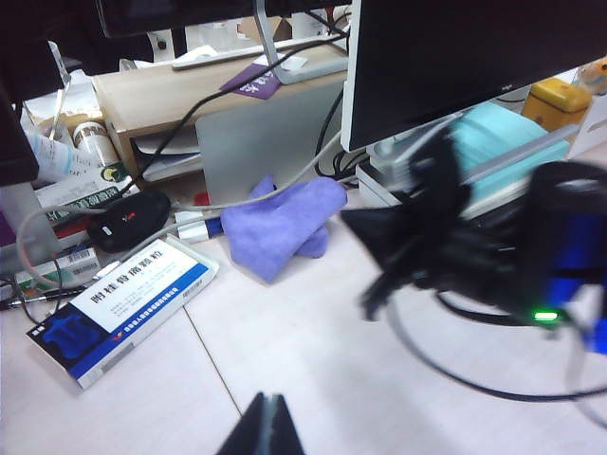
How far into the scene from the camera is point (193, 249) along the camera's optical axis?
0.581 metres

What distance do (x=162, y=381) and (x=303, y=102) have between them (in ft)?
1.352

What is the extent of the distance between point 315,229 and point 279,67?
0.296 metres

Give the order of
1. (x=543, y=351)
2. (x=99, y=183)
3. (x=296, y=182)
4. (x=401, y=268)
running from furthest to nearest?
(x=296, y=182), (x=99, y=183), (x=543, y=351), (x=401, y=268)

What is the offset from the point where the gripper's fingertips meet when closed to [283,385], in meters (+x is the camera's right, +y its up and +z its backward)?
(-0.021, -0.129, -0.365)

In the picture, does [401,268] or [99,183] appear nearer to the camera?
[401,268]

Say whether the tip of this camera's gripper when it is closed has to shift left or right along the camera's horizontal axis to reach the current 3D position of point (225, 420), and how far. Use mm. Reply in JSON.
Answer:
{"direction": "left", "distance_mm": 77}

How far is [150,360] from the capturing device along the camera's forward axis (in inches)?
18.88

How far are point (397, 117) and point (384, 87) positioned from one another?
50mm

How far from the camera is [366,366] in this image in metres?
0.479

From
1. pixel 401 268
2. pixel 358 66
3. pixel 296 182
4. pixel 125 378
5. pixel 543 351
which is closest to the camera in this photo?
pixel 401 268

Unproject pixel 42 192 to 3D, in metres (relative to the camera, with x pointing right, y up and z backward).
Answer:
(-0.355, 0.047, -0.570)

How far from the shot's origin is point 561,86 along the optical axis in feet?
2.364

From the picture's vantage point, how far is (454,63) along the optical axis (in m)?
0.489

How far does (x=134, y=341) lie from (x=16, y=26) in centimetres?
37.1

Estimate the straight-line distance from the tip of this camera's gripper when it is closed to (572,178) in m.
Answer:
0.246

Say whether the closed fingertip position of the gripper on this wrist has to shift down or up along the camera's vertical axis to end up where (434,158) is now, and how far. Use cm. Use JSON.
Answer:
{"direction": "up", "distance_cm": 8.7}

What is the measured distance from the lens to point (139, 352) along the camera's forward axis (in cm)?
48.7

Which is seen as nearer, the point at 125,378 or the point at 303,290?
the point at 125,378

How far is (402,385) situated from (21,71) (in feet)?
1.842

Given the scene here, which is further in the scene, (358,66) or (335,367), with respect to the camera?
(335,367)

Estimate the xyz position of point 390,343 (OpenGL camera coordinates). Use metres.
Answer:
(0.092, -0.134, -0.502)

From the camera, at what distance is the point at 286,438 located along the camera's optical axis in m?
0.080

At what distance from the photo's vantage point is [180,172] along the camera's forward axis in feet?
2.122

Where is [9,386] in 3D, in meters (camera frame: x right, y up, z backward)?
(-0.319, -0.166, -0.453)

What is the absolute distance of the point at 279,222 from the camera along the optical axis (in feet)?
1.964

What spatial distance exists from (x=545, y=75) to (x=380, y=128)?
305 millimetres
